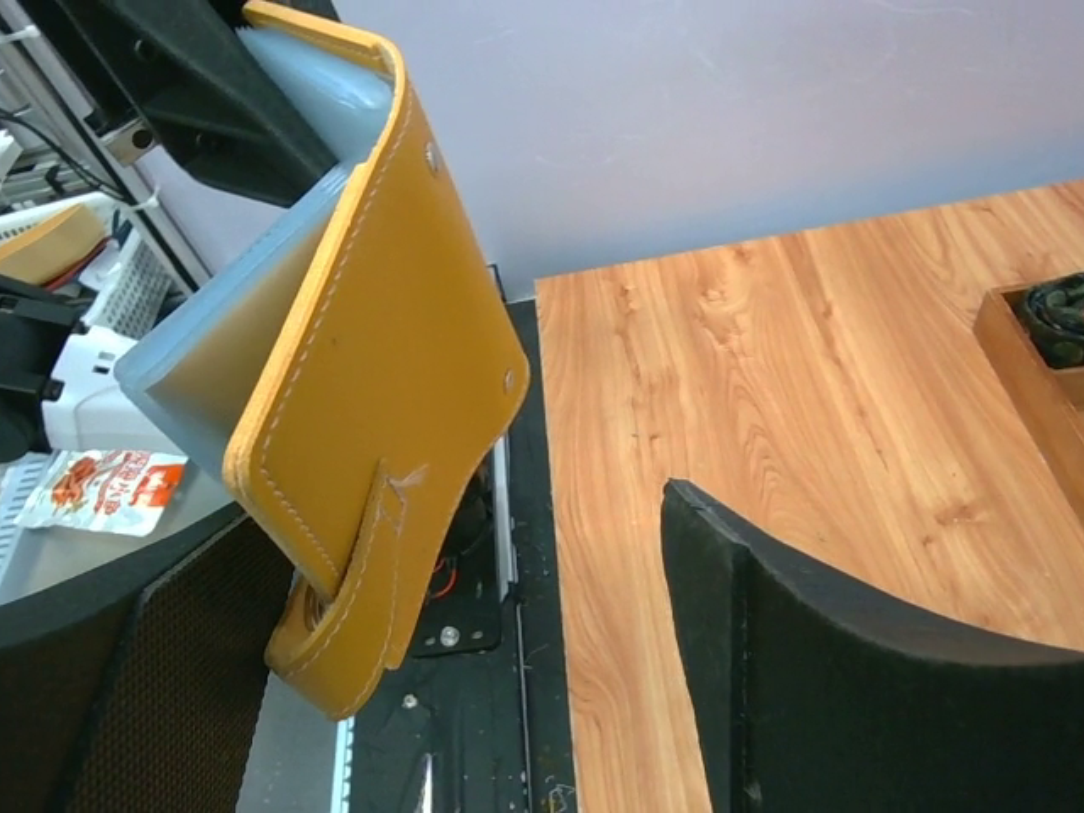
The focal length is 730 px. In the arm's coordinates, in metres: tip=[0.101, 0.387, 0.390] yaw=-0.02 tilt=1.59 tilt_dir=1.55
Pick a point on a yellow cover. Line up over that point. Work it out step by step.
Yellow cover: pixel (380, 414)
Spot straight below the gripper: below the picture
Offset right in the picture ≈ -0.012 m
Offset up in the picture ≈ 0.001 m
Picture right, in the arm's axes = (cos(yaw), sin(yaw)) = (cos(-0.02), sin(-0.02)) = (1.000, -0.020)
Picture up, in the arm's axes = (-sin(yaw), cos(yaw)) = (0.020, 1.000)
Move = offset right × picture right + offset up × picture up = -0.012 × (1.000, -0.020) + 0.001 × (0.020, 1.000) = (-0.012, 0.001) m
New position = tip + move = (0.101, 0.387) + (-0.012, 0.001) = (0.089, 0.388) m
Distance to move = √((-0.012)² + 0.001²) = 0.012 m
Already lined up (within 0.02 m)? 0.012 < 0.02, so yes
